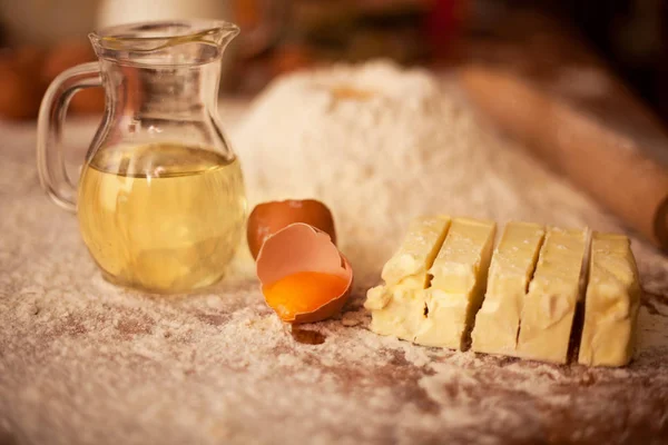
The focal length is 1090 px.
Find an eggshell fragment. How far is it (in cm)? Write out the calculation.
Pixel: (304, 258)
Endpoints: (272, 235), (345, 300)
Size in the image = sqrt((345 - 272)^2 + (300 - 235)^2) = 98 px
True size ≈ 4.6 cm
Distance from the camera = focal length * true size / size in the image = 1090 * 4.6 / 98 = 51.2 cm
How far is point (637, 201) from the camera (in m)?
0.611
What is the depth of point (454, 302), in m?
0.477
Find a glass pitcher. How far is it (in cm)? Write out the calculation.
Pixel: (150, 156)
Endpoints: (141, 25), (161, 292)
Size in the image = sqrt((161 - 141)^2 + (292 - 25)^2) = 268 px
True size ≈ 12.6 cm
Distance from the camera = focal length * true size / size in the image = 1090 * 12.6 / 268 = 51.2 cm
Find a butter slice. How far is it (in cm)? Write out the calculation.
Pixel: (552, 297)
Endpoints: (538, 359), (568, 230)
Size in the image = sqrt((568 - 538)^2 + (359 - 230)^2) = 132 px
True size ≈ 5.7 cm
Distance from the camera = focal length * true size / size in the image = 1090 * 5.7 / 132 = 47.1 cm
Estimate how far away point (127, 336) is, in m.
0.484
